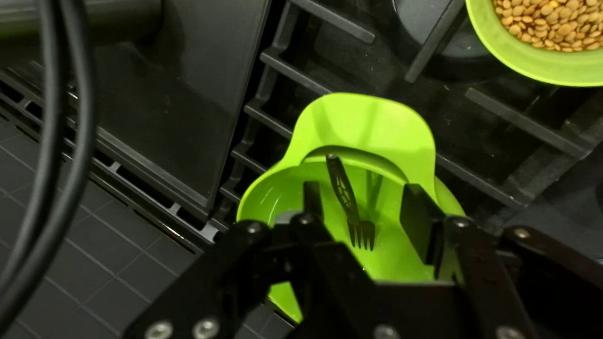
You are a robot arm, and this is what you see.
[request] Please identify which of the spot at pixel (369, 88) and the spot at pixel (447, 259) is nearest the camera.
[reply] The spot at pixel (447, 259)
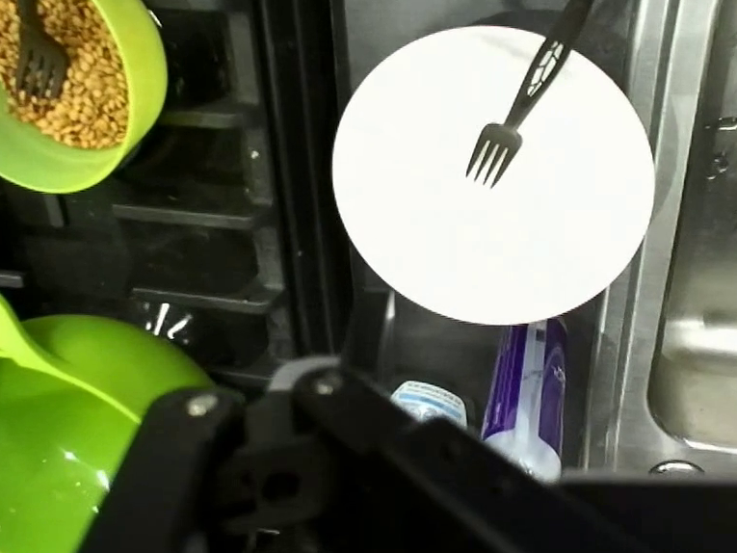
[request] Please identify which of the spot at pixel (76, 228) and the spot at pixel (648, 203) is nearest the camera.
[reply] The spot at pixel (648, 203)
